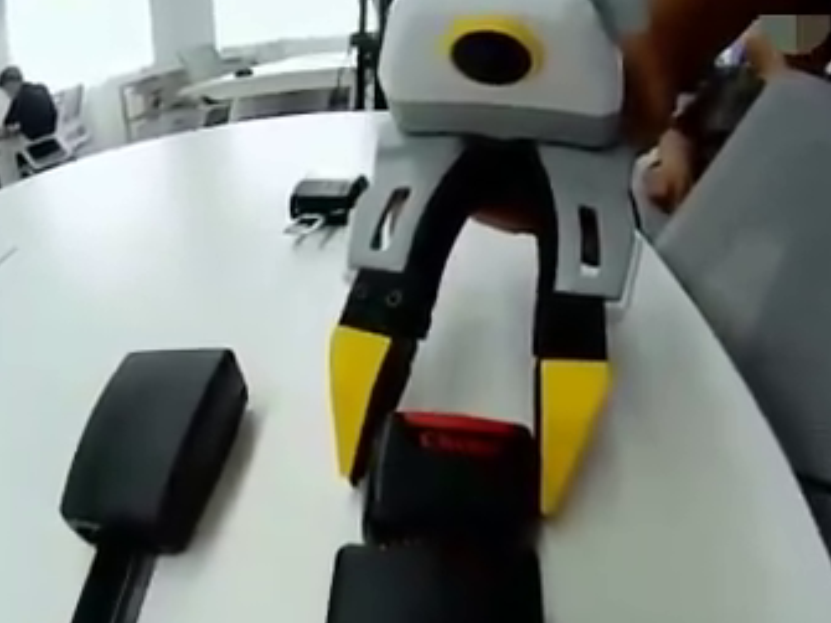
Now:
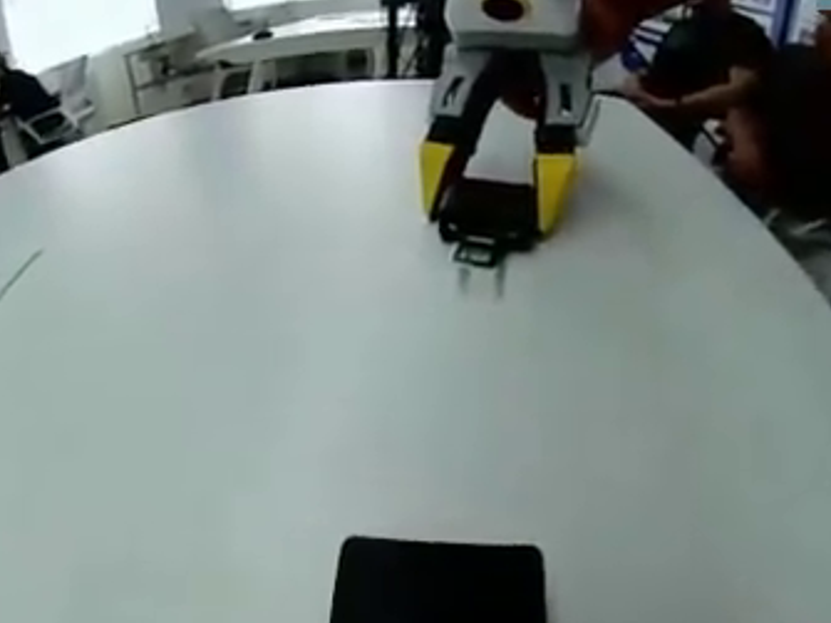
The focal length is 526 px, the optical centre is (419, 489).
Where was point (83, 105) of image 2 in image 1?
[77, 133]
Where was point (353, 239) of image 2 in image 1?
[237, 224]
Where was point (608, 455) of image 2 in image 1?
hidden
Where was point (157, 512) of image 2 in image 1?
[57, 379]
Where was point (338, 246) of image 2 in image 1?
[224, 229]
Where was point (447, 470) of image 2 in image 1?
[238, 343]
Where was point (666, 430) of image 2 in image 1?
hidden
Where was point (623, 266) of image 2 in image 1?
hidden
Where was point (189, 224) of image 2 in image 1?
[129, 221]
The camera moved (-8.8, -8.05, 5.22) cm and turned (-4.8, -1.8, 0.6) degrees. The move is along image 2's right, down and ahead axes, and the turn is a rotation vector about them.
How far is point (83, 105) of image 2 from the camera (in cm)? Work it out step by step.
Same point in image 1: (77, 133)
Lens distortion: too large to triangulate
Estimated depth ~ 245.8 cm
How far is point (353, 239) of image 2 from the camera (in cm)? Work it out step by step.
Same point in image 1: (237, 224)
Lens distortion: too large to triangulate
Estimated depth ~ 26.5 cm
